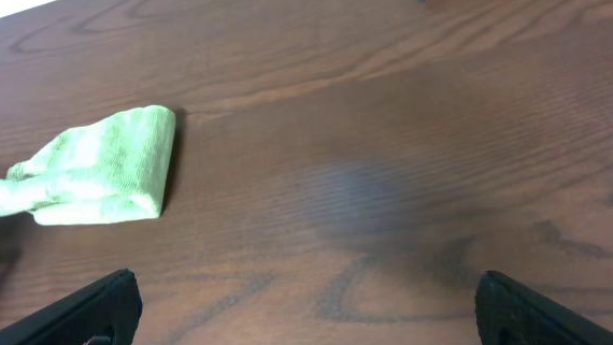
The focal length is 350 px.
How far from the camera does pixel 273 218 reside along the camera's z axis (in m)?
0.307

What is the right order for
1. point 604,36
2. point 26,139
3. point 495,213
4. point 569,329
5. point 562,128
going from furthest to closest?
point 26,139 → point 604,36 → point 562,128 → point 495,213 → point 569,329

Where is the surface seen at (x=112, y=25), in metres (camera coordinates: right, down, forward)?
(-0.285, -0.217, 0.504)

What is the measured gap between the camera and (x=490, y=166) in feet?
0.949

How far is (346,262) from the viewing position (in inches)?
10.90

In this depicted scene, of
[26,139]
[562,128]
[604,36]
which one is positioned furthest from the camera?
[26,139]

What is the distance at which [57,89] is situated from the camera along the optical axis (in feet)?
1.502

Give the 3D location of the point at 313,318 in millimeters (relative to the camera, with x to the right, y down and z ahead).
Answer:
(5, 110, 262)

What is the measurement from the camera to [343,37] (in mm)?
393

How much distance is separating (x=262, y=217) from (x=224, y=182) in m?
0.057

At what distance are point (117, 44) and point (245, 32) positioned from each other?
7.55 inches

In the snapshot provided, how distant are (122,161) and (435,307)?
29.6cm

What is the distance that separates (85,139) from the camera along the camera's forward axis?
0.352 m

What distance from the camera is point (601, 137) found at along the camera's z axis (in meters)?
0.281

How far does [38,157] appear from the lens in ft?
1.157

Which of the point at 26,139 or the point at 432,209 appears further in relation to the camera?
the point at 26,139

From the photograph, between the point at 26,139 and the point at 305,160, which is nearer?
the point at 305,160

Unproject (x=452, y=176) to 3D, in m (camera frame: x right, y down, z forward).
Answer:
(0.122, 0.004, 0.292)

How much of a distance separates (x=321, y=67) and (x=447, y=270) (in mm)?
239

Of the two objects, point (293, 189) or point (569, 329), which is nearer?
point (569, 329)

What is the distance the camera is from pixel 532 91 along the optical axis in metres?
0.312

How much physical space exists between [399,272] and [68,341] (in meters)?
0.233

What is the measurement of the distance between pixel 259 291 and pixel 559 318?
0.782 ft
